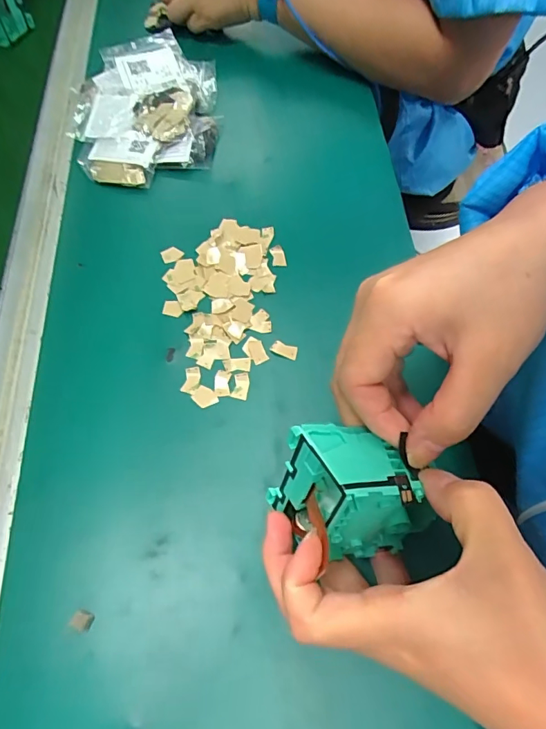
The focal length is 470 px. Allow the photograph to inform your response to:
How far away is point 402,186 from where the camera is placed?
0.642 m

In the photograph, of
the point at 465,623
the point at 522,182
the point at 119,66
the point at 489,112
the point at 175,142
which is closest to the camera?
the point at 465,623

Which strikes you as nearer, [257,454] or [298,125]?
[257,454]

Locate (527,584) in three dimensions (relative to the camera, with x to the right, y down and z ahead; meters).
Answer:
(0.097, 0.084, 0.178)

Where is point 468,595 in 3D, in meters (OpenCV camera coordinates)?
(0.076, 0.089, 0.181)

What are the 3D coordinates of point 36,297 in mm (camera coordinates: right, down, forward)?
(-185, -52, 365)

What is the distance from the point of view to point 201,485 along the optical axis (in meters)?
0.300

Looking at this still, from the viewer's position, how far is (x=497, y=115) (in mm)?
650

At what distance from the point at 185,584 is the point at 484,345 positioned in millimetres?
213

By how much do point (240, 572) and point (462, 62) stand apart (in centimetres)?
47.7

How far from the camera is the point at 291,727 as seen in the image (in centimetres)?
24.2

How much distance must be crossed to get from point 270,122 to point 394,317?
38.9 cm

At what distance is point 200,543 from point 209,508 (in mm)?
22

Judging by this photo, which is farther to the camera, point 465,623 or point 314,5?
point 314,5

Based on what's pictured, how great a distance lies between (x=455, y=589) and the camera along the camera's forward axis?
183 mm

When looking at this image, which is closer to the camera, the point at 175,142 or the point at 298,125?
the point at 175,142

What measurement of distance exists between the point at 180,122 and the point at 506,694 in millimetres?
468

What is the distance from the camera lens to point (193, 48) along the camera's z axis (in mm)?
503

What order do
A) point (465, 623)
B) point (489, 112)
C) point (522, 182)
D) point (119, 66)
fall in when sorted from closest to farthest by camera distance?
1. point (465, 623)
2. point (522, 182)
3. point (119, 66)
4. point (489, 112)

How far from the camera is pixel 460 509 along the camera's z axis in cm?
18.8

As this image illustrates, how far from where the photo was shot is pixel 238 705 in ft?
0.810

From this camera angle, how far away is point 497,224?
9.02 inches

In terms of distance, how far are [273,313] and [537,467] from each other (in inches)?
8.23
